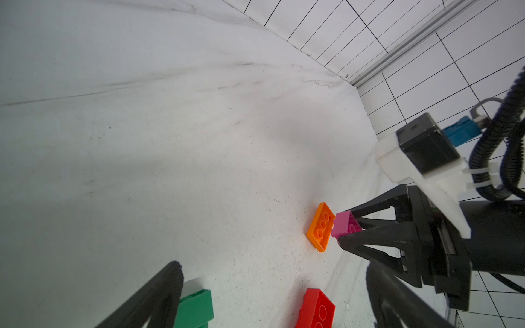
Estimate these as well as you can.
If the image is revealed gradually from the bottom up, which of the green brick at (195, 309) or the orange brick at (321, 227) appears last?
The orange brick
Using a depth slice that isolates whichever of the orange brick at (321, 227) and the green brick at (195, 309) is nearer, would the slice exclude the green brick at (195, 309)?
No
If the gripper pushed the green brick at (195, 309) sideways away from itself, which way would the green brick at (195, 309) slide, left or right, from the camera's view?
Left
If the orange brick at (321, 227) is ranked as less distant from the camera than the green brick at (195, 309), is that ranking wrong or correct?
Wrong
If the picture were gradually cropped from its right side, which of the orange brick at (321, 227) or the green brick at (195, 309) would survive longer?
The green brick
